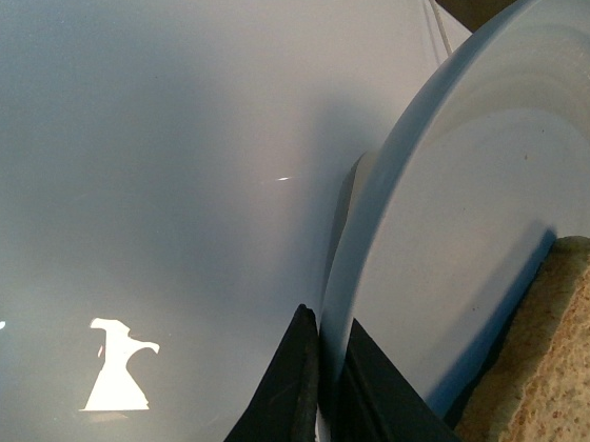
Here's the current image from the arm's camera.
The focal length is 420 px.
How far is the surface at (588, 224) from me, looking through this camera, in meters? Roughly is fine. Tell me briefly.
The estimated depth of the surface at (588, 224) from the camera is 0.17 meters.
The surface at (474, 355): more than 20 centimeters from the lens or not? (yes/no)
No
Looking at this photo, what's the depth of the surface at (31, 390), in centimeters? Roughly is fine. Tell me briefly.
Along the camera's viewing axis, the surface at (31, 390) is 29 centimeters out.
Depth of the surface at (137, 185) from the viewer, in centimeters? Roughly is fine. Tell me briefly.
The depth of the surface at (137, 185) is 34 centimeters.
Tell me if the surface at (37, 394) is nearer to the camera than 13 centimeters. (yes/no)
No
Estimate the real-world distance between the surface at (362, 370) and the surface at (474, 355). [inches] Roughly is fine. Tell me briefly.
As the crow flies, the surface at (362, 370) to the surface at (474, 355) is 3 inches.
